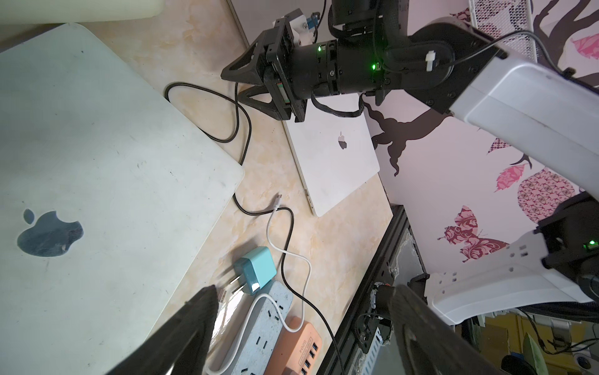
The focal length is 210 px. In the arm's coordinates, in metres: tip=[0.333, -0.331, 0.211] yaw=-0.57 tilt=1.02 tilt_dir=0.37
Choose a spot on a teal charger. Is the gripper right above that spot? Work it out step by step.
Teal charger: at (254, 266)
Going straight down, the gripper lands at: (181, 272)
Gap right in the picture: about 0.082 m
Gap up in the picture: about 0.002 m
Picture right, in the arm's axes = (cos(yaw), sin(yaw)) = (cos(-0.57), sin(-0.57)) = (0.842, -0.540)
Picture up, in the arm's axes = (-sin(yaw), cos(yaw)) = (0.540, 0.842)
Move = gap right * picture right + gap up * picture up = 0.082 * (0.842, -0.540) + 0.002 * (0.540, 0.842) = (0.070, -0.043) m
Goal = tip + move = (0.333, -0.331) + (0.070, -0.043) = (0.403, -0.374) m
Length of the move = sqrt(0.070^2 + (-0.043)^2) = 0.082 m
Lined up (within 0.02 m)? 0.082 >= 0.02, so no
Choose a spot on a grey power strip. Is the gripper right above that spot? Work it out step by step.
Grey power strip: at (265, 326)
Going straight down, the gripper lands at: (181, 272)
Gap right in the picture: about 0.103 m
Gap up in the picture: about -0.065 m
Picture right, in the arm's axes = (cos(yaw), sin(yaw)) = (cos(-0.57), sin(-0.57)) = (0.842, -0.540)
Picture up, in the arm's axes = (-sin(yaw), cos(yaw)) = (0.540, 0.842)
Move = gap right * picture right + gap up * picture up = 0.103 * (0.842, -0.540) + (-0.065) * (0.540, 0.842) = (0.052, -0.110) m
Goal = tip + move = (0.333, -0.331) + (0.052, -0.110) = (0.385, -0.441) m
Length of the move = sqrt(0.052^2 + (-0.110)^2) = 0.122 m
Lined up (within 0.02 m)? 0.122 >= 0.02, so no
